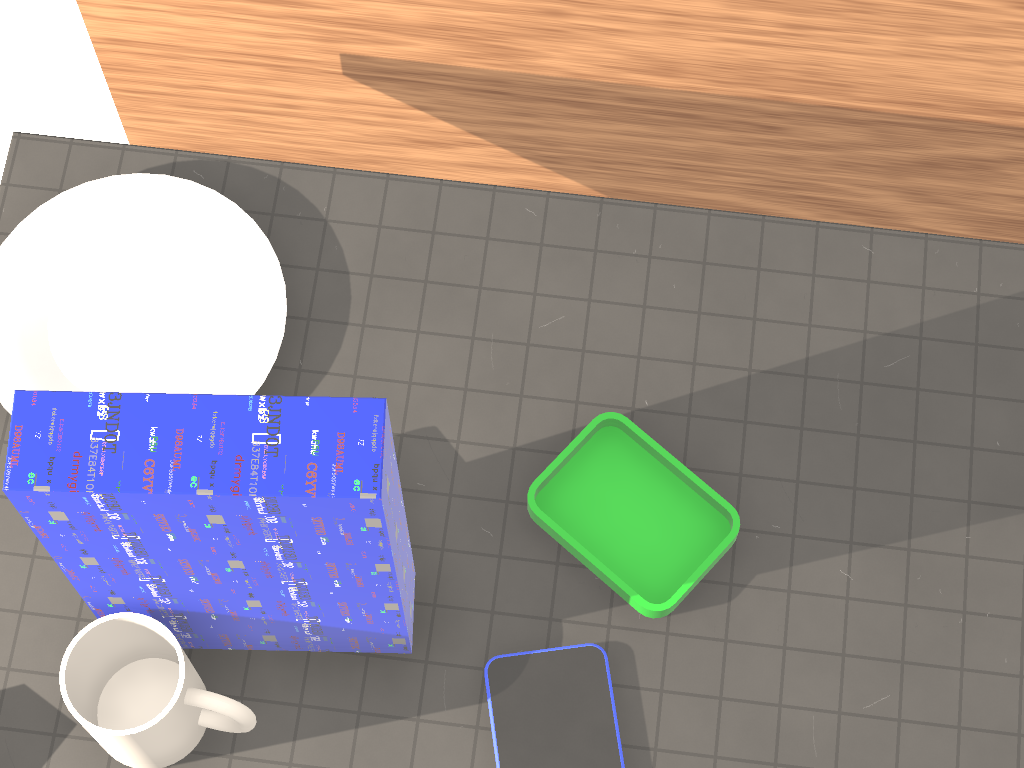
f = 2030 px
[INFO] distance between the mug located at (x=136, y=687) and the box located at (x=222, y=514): 0.9 ft
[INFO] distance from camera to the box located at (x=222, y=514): 3.2 ft
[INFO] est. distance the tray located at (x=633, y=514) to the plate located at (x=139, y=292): 1.1 ft
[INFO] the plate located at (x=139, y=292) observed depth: 4.3 ft
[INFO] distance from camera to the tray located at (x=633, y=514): 4.1 ft
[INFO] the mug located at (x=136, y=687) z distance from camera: 4.0 ft
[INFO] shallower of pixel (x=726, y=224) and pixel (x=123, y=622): pixel (x=123, y=622)
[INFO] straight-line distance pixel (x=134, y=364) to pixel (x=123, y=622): 0.7 ft
